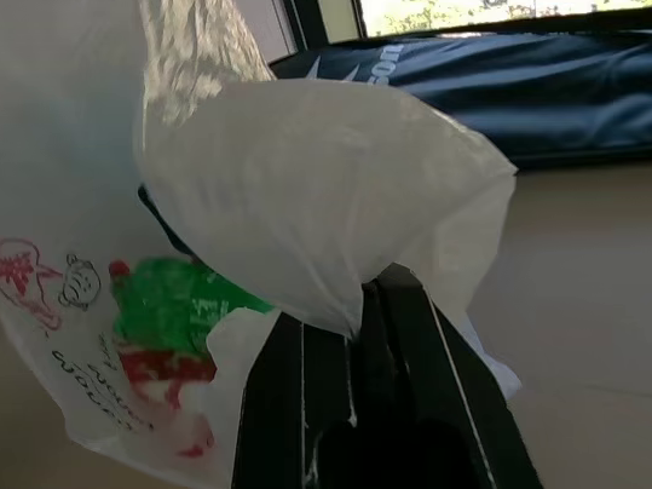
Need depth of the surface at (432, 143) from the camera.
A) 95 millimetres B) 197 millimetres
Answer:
A
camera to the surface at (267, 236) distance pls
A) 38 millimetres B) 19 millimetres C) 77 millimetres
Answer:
C
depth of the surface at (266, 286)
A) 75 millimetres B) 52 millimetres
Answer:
A
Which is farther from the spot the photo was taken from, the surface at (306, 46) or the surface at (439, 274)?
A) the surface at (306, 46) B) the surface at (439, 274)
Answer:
A
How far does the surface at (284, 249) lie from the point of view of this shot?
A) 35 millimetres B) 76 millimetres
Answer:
B
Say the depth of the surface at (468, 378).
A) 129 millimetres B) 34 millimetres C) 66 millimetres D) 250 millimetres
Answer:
C
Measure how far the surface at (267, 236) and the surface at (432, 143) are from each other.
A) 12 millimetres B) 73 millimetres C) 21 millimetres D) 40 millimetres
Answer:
D
